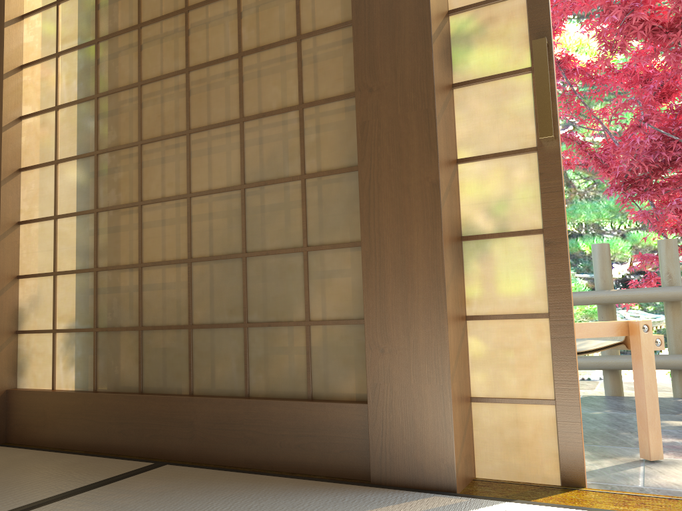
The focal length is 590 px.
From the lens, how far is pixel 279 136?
2.09 meters

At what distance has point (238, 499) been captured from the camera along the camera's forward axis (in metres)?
1.62

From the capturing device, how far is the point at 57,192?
2.62m

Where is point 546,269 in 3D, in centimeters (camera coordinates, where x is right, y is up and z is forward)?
(60, -4, 173)

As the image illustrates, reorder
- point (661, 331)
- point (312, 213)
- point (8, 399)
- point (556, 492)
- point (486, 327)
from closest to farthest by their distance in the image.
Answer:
point (556, 492) → point (486, 327) → point (312, 213) → point (8, 399) → point (661, 331)

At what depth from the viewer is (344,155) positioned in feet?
6.44

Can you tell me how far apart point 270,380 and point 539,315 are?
0.92 metres

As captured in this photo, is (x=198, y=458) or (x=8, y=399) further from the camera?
(x=8, y=399)

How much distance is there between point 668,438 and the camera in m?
2.64

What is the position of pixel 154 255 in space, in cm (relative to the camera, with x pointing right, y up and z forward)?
(-73, 0, 232)

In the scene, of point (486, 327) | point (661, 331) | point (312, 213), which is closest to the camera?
point (486, 327)

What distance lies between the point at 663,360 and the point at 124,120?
11.3 ft

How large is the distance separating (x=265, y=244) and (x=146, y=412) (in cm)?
79

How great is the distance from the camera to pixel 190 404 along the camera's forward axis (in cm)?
213

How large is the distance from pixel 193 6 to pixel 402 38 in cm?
98

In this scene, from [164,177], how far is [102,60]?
0.67 m

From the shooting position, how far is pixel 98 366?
2421mm

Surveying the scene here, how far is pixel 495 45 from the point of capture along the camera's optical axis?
1865 millimetres

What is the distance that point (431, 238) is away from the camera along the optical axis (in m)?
1.70

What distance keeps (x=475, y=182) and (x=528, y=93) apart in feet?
1.02

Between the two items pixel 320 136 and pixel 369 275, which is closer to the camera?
pixel 369 275

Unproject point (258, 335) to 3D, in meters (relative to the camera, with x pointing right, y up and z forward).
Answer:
(-0.29, -0.28, 2.07)
